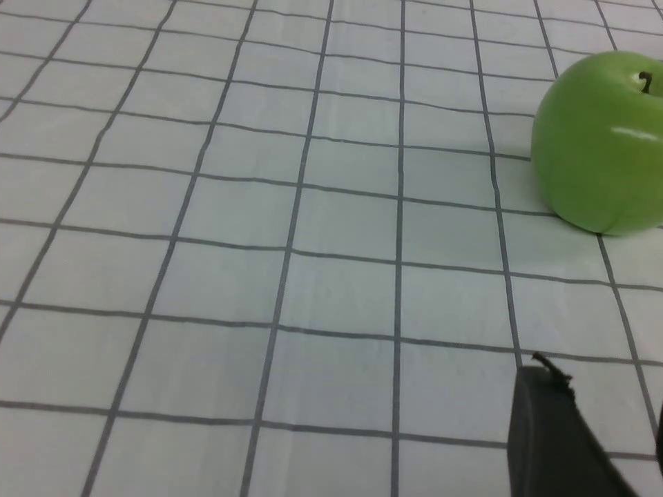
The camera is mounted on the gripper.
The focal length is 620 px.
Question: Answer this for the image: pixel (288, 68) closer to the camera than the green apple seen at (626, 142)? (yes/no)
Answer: no

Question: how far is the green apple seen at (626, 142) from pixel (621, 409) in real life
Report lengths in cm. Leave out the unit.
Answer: 10.5

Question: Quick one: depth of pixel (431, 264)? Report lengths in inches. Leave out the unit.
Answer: 10.7

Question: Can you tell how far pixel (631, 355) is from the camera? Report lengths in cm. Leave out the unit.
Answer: 24.7

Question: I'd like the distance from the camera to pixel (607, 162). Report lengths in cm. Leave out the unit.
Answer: 25.2

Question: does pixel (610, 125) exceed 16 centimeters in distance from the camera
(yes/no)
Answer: yes

